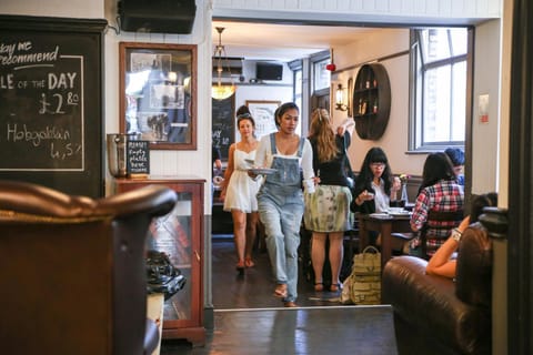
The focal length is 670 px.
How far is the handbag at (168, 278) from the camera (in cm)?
308.0
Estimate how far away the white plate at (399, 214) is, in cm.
556.8
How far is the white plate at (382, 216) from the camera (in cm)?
552.3
